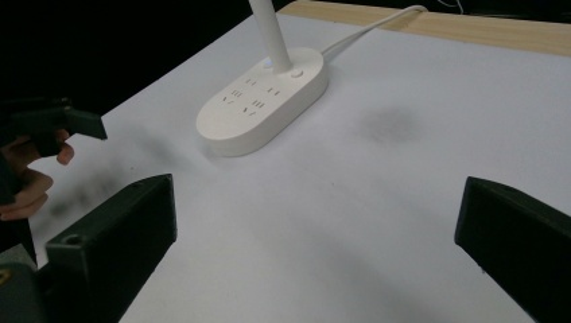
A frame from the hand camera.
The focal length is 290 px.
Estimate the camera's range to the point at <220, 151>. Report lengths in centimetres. about 32.7 centimetres
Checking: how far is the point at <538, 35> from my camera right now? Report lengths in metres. about 0.324 metres
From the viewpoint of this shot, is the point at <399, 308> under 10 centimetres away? no
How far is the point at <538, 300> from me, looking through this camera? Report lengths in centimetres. about 6.7 centimetres
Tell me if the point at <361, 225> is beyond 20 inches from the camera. no
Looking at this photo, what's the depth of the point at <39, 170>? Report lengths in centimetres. about 44.1 centimetres
